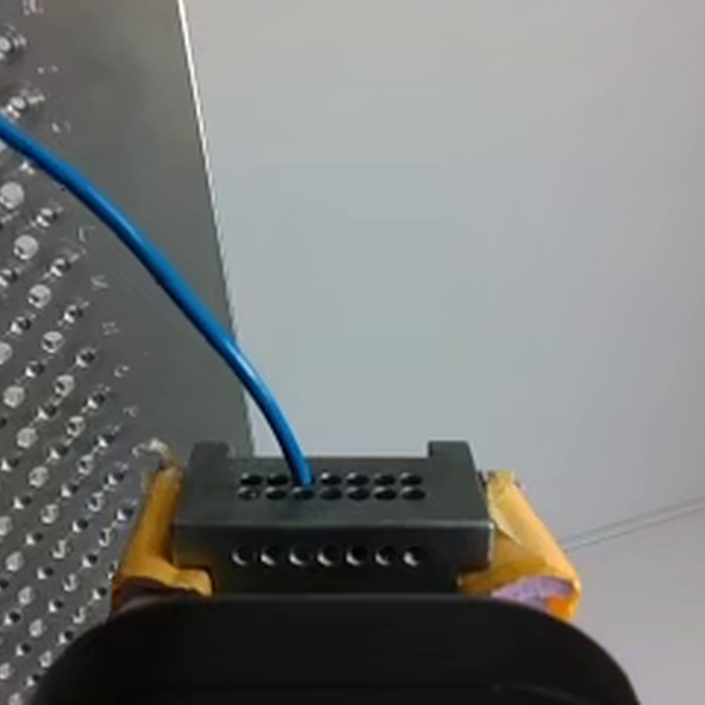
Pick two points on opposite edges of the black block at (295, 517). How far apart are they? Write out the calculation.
Physical size ~ 4.0 cm
Edge pixels: (174, 517), (489, 517)
Size in the image = 489 - 174 = 315 px
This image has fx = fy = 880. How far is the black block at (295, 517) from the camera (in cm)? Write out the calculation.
Depth = focal length * physical size / size in the image = 880 * 4.0 / 315 = 11.2 cm
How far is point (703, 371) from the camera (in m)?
1.387
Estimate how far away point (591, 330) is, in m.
1.283
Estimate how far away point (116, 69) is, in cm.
31.5
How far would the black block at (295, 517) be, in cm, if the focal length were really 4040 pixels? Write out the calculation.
Depth = focal length * physical size / size in the image = 4040 * 4.0 / 315 = 51.3 cm
